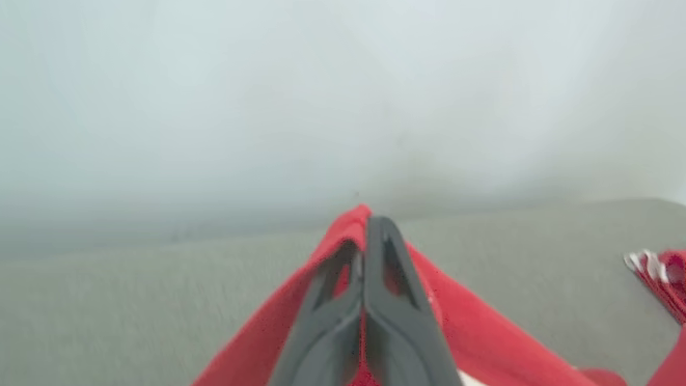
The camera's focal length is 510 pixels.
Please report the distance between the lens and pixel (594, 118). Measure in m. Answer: Maybe 0.55 metres.
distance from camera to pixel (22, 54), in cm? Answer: It's roughly 35 centimetres from the lens.
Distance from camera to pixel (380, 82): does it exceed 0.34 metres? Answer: yes
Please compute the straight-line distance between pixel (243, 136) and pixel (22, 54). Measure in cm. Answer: Roughly 17 centimetres in a straight line.
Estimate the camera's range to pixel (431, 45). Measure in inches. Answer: Approximately 17 inches.
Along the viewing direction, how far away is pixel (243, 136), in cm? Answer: Somewhere near 45 centimetres.
